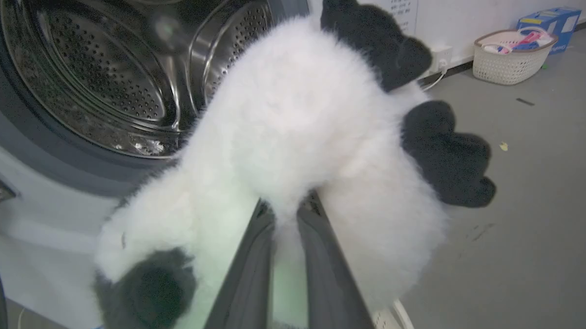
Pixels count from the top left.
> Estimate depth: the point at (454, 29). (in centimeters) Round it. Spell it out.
Ninety-seven centimetres
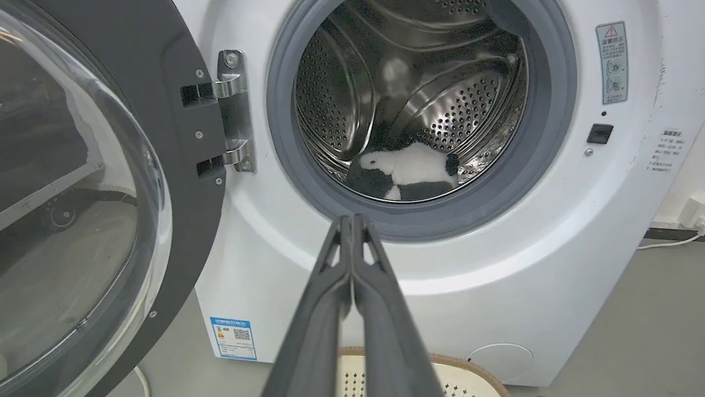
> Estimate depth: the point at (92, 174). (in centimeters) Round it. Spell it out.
Twenty-four centimetres
